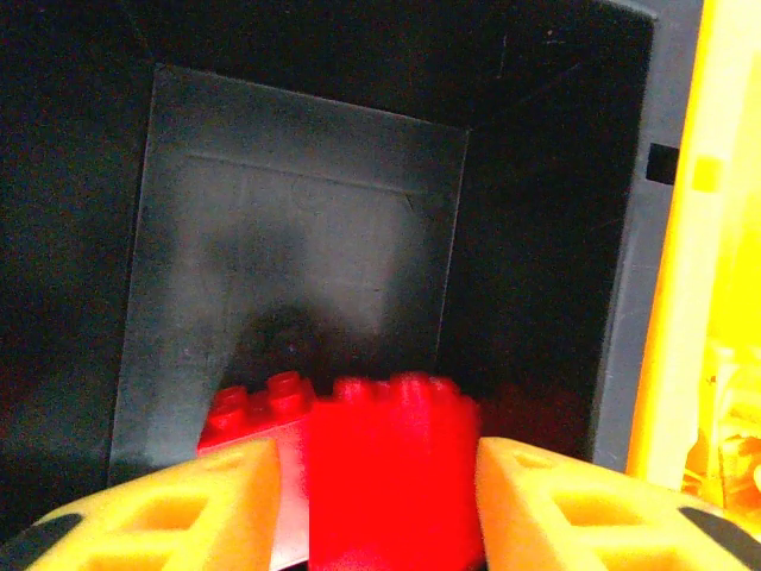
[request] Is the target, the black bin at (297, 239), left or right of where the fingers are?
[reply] left
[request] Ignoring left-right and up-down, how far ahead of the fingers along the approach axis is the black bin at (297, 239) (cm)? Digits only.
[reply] 6.9
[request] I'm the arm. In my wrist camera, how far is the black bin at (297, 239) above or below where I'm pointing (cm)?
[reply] up by 2.2
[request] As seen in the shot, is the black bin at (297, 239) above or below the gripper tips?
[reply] above
